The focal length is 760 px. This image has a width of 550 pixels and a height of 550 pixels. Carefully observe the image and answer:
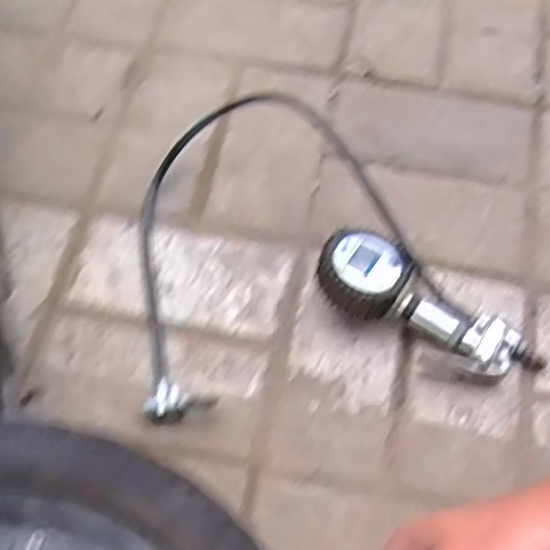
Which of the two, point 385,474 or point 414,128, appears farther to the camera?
point 414,128

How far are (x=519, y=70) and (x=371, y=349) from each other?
34.0cm

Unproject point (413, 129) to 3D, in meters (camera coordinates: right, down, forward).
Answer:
(0.132, -0.139, 0.719)

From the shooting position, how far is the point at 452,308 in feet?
2.027

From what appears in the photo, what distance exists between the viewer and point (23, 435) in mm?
429

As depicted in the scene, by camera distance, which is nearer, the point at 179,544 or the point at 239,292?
the point at 179,544

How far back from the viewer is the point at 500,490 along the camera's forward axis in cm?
57.1

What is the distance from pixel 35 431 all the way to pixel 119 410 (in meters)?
0.169

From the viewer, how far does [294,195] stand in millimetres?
686

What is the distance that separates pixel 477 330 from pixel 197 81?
0.361 meters

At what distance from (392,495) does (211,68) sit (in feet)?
1.427

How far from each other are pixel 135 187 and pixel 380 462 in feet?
1.072

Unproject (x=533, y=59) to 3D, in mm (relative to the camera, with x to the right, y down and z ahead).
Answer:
(260, -217, 750)

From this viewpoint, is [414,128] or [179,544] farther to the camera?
[414,128]

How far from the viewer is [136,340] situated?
628mm

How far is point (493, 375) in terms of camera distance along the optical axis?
0.591 meters

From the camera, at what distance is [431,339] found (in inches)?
24.00

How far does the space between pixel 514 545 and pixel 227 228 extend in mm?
416

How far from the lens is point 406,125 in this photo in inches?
28.35

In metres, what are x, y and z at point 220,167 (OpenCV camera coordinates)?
(-0.049, -0.098, 0.689)

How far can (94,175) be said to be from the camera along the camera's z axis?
27.93 inches

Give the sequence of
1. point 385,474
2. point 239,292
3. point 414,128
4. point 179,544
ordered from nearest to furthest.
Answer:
1. point 179,544
2. point 385,474
3. point 239,292
4. point 414,128

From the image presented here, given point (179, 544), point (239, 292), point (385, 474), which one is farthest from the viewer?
point (239, 292)
